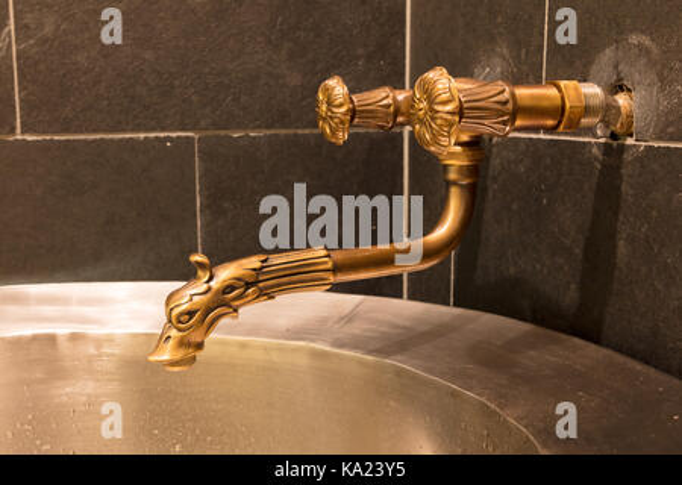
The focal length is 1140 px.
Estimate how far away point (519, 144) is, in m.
0.79
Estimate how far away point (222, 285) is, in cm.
61.9
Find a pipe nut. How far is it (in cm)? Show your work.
Pixel: (570, 105)
Opposite edges: (569, 81), (570, 131)
Size in pixels = sqrt((570 - 569)^2 + (131 - 81)^2) = 50 px
Physical size: about 2.9 cm
Distance from the camera = focal length * physical size / size in pixels = 1140 * 2.9 / 50 = 66.1 cm
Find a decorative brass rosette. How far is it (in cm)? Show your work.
Pixel: (435, 111)
Opposite edges: (435, 67), (435, 153)
Size in pixels = 153 - 67 = 86 px
Physical size: about 4.6 cm
Distance from the camera = focal length * physical size / size in pixels = 1140 * 4.6 / 86 = 61.0 cm
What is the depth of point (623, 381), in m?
0.62
